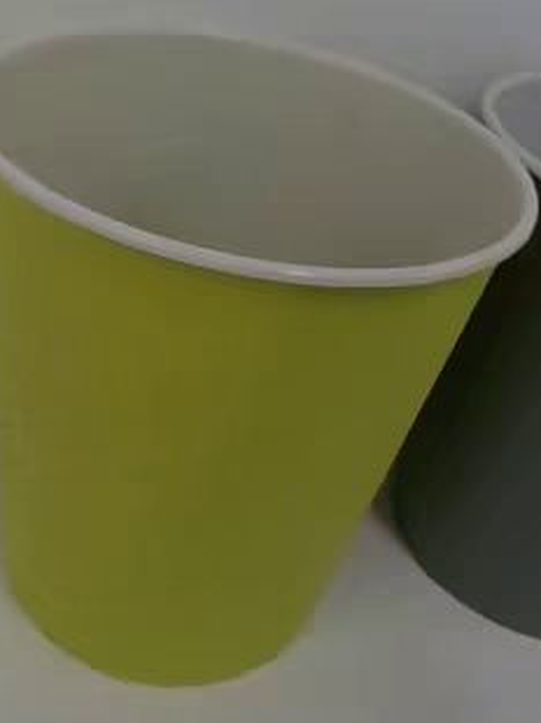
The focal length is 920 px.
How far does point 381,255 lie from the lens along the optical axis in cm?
40.8

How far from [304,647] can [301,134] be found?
0.240m

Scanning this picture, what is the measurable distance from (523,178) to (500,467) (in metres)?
0.143

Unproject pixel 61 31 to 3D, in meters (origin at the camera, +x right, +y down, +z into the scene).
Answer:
(-0.089, -0.140, 0.381)

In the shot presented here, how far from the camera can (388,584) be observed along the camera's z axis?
0.480 metres

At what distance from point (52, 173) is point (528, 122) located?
0.750 ft

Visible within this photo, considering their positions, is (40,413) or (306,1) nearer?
(40,413)

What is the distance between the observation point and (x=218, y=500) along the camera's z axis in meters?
0.321

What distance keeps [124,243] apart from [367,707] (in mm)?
265

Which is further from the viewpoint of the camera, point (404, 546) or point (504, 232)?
point (404, 546)

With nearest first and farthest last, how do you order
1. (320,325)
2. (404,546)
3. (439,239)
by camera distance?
(320,325), (439,239), (404,546)

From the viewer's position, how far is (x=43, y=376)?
11.97 inches

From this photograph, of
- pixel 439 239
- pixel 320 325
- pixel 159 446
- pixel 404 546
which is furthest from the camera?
pixel 404 546

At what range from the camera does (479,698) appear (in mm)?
435

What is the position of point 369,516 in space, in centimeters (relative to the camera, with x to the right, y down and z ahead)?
(5.5, 8.7, 51.9)

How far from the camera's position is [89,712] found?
387 millimetres

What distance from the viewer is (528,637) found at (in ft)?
1.543

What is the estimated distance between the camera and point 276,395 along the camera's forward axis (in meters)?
0.286

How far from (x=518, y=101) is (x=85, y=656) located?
1.057 feet

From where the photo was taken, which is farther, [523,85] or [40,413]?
[523,85]

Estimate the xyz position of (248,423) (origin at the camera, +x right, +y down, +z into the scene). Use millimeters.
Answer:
(-7, 20, 294)

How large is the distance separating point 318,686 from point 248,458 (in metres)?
0.165

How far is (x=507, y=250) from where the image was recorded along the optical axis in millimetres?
293
